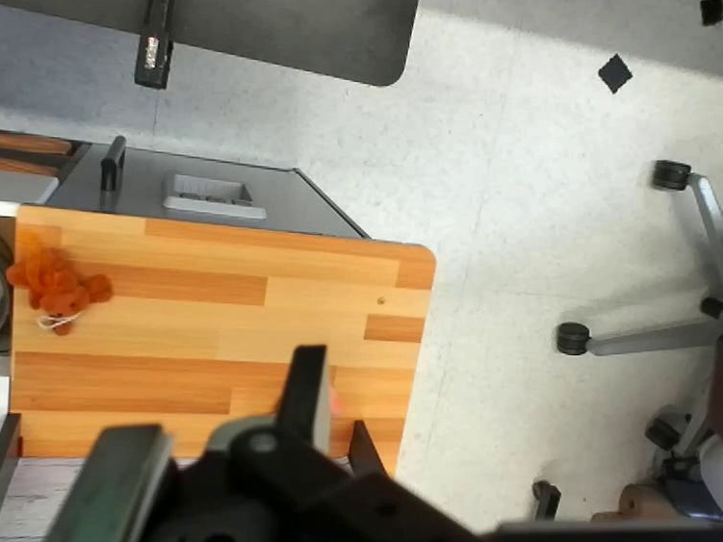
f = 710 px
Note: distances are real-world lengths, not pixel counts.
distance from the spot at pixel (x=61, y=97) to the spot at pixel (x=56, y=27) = 0.1 m
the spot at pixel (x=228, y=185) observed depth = 0.9 m
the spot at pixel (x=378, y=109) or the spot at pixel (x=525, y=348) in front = The spot at pixel (x=378, y=109)
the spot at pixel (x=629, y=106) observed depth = 1.3 m
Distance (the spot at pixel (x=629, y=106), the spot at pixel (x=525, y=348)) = 0.5 m
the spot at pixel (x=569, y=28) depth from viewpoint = 1.2 m
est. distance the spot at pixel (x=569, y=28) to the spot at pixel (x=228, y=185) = 0.7 m
